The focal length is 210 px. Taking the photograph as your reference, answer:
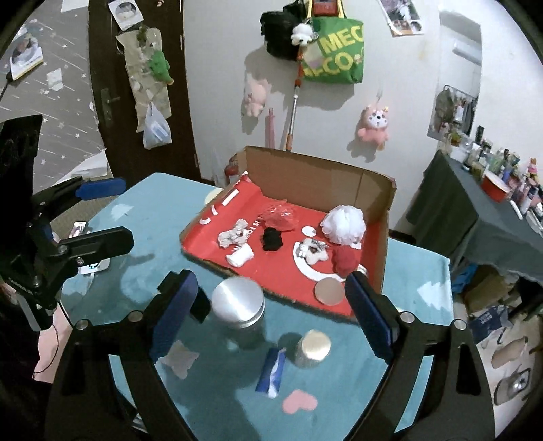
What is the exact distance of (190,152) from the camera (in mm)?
1688

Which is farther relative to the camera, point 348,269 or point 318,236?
point 318,236

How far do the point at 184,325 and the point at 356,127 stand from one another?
4.082 ft

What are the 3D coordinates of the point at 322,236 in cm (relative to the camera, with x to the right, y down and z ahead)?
(11.2, 4.4, 44.0)

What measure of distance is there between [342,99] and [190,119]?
1.221 metres

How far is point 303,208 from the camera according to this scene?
1.687 ft

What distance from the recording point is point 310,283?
35.3 centimetres

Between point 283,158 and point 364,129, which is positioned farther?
point 364,129

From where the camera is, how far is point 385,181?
380 millimetres

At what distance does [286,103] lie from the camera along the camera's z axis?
117.9 centimetres

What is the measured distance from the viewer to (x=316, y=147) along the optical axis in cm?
128.3

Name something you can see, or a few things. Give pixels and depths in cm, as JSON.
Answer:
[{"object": "red yarn ball", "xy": [346, 260], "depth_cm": 35.2}, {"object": "scraps", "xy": [232, 236], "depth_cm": 40.4}, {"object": "box", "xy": [319, 176], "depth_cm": 44.9}]

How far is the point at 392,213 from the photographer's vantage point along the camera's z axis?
1295mm

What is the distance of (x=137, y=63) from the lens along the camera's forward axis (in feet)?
2.810

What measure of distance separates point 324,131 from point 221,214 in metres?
1.002

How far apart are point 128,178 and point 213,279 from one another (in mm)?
1235

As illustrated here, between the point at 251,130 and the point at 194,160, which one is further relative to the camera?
the point at 194,160

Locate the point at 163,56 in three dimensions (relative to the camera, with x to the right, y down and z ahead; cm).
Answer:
(-70.8, -106.6, 95.7)
